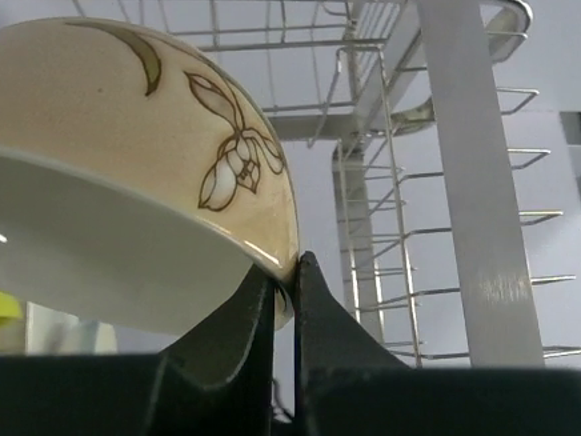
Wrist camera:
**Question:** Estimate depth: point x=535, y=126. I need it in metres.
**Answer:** The camera is 1.005 m from point x=535, y=126.

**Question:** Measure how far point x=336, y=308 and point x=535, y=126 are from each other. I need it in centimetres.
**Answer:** About 104.2 cm, straight-line.

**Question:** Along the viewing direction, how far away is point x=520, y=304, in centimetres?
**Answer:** 20.2 cm, roughly.

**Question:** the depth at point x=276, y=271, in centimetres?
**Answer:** Somewhere near 12.2 cm.

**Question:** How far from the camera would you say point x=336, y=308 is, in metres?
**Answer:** Point x=336, y=308 sits about 0.102 m away.

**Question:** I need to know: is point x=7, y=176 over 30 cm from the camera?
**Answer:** No

